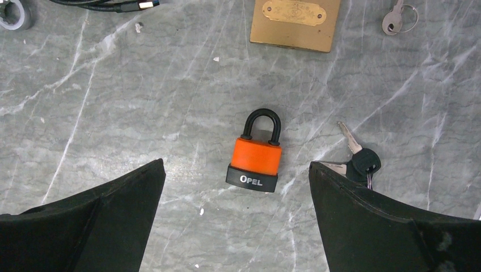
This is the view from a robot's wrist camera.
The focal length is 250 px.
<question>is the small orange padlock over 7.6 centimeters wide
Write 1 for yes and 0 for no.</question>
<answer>0</answer>
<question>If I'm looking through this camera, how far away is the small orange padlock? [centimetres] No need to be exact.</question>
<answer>22</answer>
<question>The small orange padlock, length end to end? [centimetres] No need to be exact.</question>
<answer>7</answer>
